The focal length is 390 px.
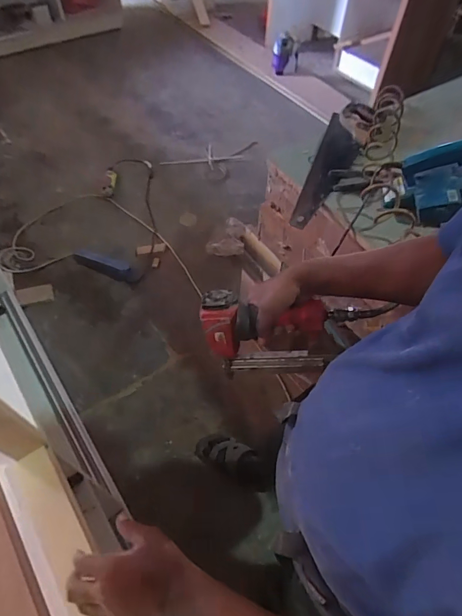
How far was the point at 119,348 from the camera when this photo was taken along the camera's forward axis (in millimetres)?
1650

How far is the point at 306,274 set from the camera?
0.581m

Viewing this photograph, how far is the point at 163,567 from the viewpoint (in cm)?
42.1

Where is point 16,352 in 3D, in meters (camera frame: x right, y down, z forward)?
(-0.551, 0.115, 1.012)

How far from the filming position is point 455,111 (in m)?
1.220

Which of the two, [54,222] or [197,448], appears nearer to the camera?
[197,448]

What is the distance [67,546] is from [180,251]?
1523mm

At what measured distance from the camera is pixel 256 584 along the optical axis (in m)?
1.206

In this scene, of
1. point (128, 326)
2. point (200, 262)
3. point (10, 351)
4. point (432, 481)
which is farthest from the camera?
point (200, 262)

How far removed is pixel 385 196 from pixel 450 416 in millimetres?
750

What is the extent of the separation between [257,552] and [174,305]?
3.438 feet

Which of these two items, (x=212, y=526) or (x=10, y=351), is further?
(x=212, y=526)

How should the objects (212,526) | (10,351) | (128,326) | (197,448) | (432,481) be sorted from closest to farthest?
(432,481), (10,351), (212,526), (197,448), (128,326)

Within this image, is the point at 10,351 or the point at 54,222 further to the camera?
the point at 54,222

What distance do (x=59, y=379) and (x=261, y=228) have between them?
94.9 cm

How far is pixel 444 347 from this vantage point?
266 millimetres

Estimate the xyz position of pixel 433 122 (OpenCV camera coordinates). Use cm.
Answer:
(62.0, -56.5, 120.2)

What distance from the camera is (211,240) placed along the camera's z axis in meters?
2.018

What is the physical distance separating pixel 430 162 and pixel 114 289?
55.67 inches

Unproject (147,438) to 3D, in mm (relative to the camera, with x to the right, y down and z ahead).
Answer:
(-307, 479, 1445)

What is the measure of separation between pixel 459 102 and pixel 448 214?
66.4 centimetres

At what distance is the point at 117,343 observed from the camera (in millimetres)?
1650

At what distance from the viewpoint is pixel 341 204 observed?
93.2cm
